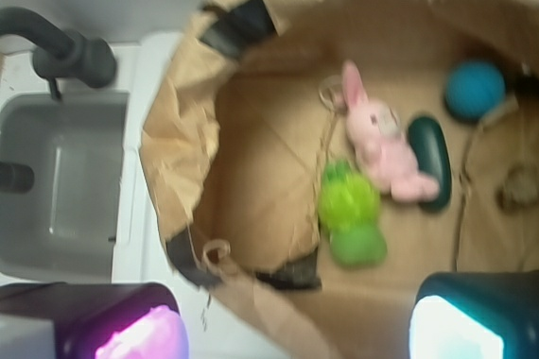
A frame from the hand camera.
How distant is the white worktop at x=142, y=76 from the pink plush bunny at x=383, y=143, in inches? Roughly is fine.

8in

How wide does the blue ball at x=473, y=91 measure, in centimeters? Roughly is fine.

4cm

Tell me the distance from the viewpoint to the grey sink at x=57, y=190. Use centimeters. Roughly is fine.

35cm

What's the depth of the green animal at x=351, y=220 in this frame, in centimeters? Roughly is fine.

20cm

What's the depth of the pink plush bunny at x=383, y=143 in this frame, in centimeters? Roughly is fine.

20cm

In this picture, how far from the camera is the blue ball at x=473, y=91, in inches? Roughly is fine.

8in

